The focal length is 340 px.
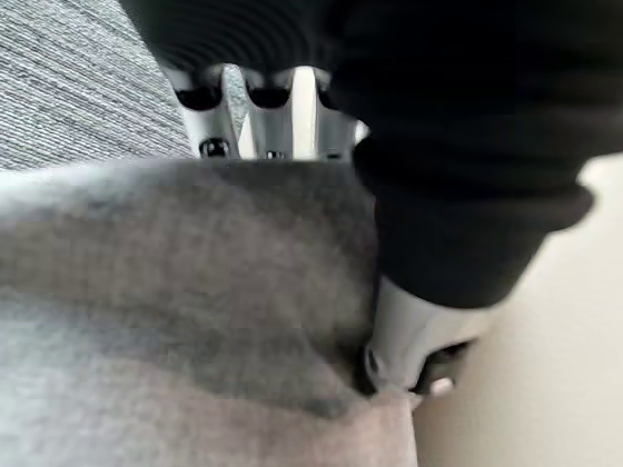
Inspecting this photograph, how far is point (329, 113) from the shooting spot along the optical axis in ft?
0.444

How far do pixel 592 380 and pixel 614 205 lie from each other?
0.154 feet

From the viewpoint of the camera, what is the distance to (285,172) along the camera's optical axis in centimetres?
12.1

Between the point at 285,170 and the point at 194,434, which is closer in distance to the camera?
the point at 194,434

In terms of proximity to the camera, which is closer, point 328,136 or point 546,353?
point 546,353

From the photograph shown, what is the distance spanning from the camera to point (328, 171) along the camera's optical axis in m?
0.118

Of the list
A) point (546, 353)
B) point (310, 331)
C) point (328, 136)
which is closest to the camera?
point (546, 353)

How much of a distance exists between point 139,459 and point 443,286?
8.5cm

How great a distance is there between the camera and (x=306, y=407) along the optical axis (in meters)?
0.099

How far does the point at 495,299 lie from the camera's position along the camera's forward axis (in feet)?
0.207

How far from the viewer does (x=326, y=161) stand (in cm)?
12.0

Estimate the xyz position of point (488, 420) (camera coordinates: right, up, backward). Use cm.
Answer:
(4.5, -4.7, -8.3)

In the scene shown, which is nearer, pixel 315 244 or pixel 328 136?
pixel 315 244

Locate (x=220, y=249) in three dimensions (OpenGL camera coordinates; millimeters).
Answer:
(-31, -5, -114)

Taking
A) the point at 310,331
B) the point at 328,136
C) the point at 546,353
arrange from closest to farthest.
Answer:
the point at 546,353 → the point at 310,331 → the point at 328,136

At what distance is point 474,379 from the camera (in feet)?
0.289

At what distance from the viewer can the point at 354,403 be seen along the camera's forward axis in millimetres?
101

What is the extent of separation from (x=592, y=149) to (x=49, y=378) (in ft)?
0.408

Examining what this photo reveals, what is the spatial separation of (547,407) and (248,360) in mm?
80

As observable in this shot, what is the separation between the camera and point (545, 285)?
9.0 centimetres

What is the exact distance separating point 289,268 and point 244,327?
0.079ft

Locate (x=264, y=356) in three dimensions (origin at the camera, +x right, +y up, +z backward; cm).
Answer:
(-1.5, -3.9, -10.5)

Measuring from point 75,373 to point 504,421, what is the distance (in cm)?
11.3
